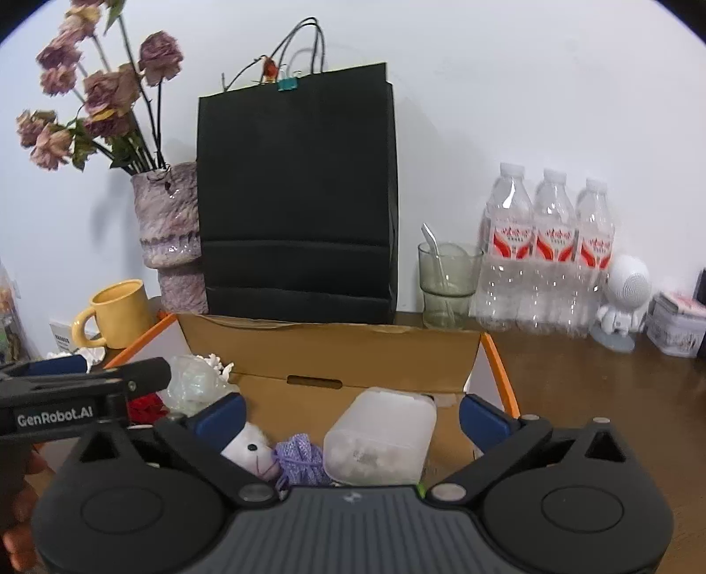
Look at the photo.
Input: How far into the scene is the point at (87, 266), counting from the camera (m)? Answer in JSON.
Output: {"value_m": 0.644}
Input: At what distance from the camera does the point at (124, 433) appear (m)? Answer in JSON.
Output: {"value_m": 0.068}
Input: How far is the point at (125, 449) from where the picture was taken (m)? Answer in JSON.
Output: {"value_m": 0.061}
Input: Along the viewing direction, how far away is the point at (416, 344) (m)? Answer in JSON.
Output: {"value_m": 0.294}
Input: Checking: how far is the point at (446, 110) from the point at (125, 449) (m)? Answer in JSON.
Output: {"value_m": 0.462}
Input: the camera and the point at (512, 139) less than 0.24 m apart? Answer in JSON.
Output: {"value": false}
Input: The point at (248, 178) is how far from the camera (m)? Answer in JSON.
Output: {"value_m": 0.352}
